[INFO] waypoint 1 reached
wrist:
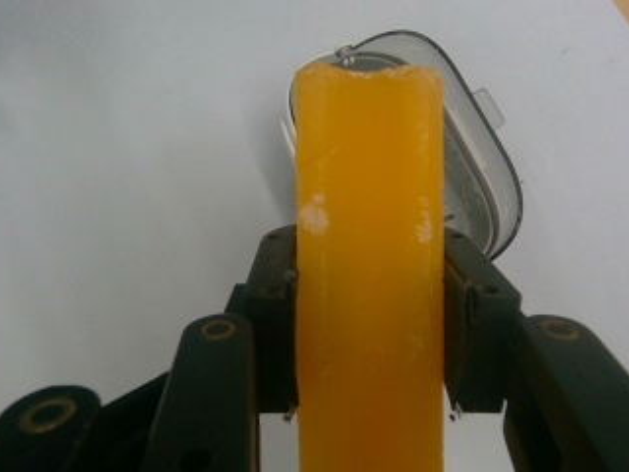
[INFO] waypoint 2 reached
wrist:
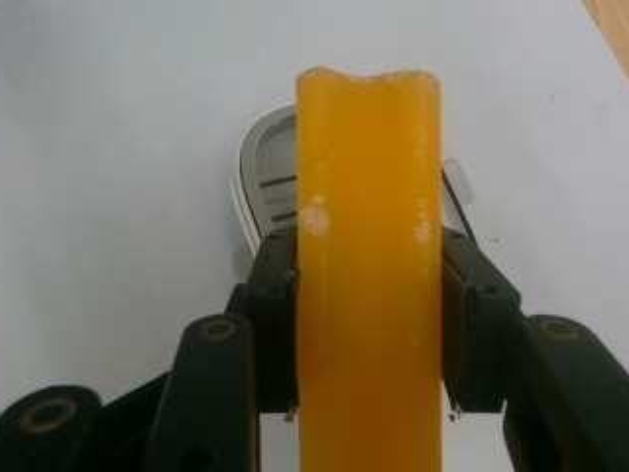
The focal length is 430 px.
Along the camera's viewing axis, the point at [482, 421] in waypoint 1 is twenty-two centimetres out.
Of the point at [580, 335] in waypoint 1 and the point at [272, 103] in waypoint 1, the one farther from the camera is the point at [272, 103] in waypoint 1.
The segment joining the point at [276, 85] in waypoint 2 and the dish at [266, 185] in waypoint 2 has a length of nine centimetres.
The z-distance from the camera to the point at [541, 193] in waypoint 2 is twenty-four centimetres.
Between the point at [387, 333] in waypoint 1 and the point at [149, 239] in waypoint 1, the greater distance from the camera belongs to the point at [149, 239] in waypoint 1.
